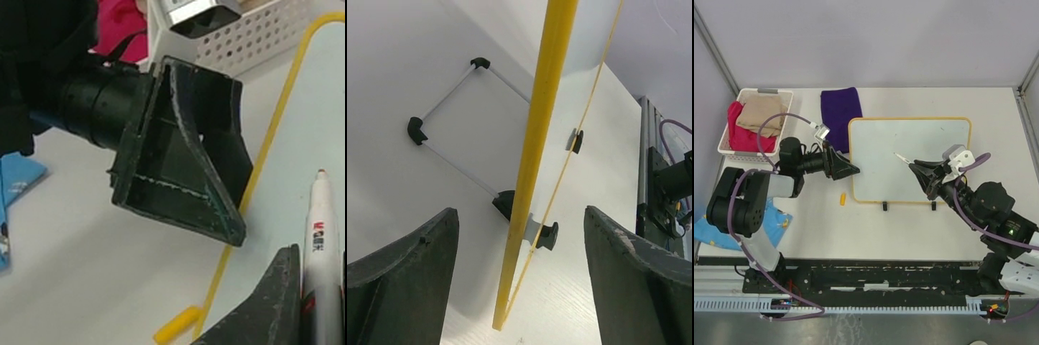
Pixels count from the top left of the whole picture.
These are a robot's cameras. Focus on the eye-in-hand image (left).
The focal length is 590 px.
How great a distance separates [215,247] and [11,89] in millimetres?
226

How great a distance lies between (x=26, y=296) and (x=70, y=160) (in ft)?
0.563

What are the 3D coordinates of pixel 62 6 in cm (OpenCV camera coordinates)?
(-6.5, -10.4, 39.9)

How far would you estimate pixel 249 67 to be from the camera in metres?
0.740

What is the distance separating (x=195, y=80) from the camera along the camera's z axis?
1.359 ft

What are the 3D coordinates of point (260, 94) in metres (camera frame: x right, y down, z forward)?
(0.105, -0.095, 0.704)

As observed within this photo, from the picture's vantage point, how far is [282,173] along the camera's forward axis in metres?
0.381

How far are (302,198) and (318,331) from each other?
268 millimetres

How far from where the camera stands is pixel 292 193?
0.375 metres

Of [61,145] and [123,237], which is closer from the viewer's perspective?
[123,237]

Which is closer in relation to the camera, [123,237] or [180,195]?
[180,195]

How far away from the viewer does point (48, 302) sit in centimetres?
54.2

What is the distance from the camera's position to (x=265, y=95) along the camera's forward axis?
0.702 metres

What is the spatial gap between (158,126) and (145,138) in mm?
11

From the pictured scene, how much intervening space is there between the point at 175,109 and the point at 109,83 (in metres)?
0.067

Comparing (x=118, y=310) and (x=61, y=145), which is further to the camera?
(x=61, y=145)

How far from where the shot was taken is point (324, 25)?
1.167ft

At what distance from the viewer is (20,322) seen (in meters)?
0.532

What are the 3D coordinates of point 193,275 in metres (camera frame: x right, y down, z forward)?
(0.020, 0.092, 0.532)

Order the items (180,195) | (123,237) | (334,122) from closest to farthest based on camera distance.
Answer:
(334,122)
(180,195)
(123,237)

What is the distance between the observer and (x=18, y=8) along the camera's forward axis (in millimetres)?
388

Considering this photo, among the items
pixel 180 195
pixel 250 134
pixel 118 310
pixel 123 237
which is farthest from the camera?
pixel 250 134

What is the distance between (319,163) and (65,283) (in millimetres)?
287
